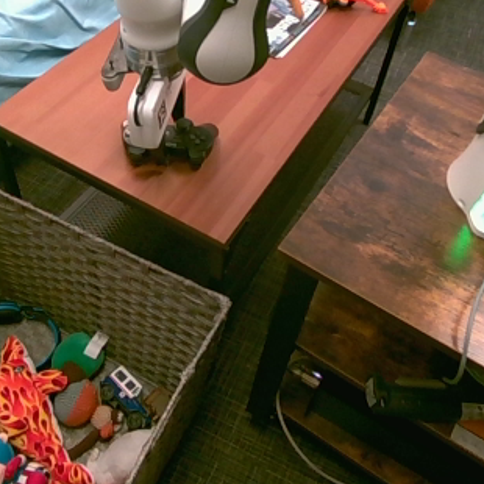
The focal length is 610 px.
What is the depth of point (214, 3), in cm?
61.2
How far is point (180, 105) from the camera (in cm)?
92.9
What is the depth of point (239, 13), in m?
0.615
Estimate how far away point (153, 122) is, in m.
0.768
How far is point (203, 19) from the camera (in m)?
0.626
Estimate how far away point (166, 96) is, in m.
0.809
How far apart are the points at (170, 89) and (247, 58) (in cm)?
19.9
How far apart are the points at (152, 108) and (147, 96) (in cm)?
1.9
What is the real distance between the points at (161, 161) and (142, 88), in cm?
17.4
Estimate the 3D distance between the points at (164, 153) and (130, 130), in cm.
10.6
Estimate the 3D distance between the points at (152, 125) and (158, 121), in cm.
2.3
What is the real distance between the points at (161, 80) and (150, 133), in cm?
6.9
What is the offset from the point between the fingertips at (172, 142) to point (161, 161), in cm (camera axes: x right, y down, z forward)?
-1.2, 2.9, -4.1
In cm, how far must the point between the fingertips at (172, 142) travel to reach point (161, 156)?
6.0
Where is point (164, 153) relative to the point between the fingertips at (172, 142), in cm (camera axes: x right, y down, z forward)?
-0.5, 1.8, -6.6
